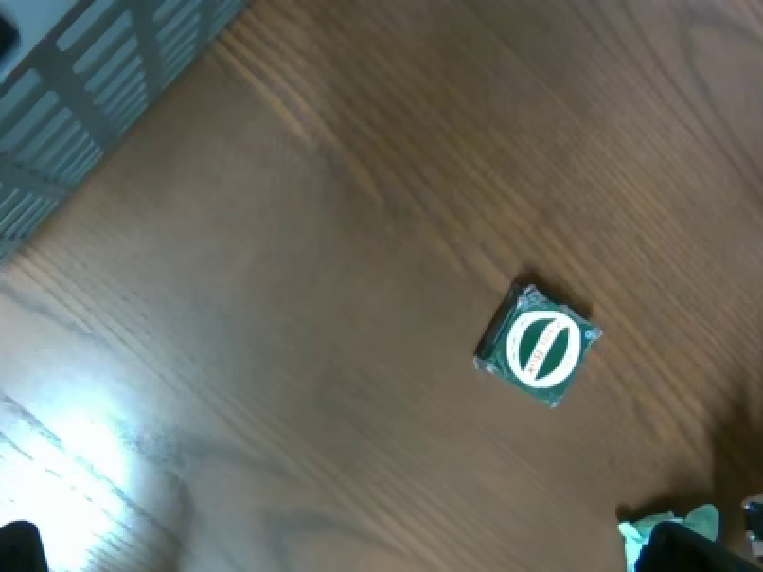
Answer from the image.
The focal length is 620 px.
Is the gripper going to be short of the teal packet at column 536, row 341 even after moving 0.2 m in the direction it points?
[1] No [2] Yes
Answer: 2
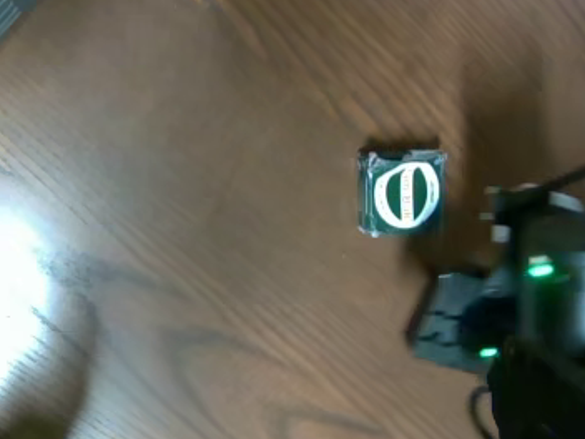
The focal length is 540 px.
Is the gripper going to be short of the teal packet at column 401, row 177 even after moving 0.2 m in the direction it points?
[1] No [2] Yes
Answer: 2
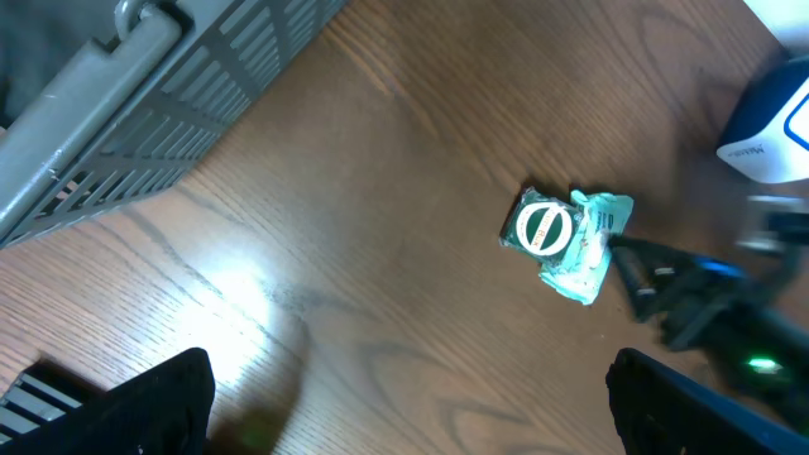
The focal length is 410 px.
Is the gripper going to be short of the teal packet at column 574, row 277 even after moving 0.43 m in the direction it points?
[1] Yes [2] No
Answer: 2
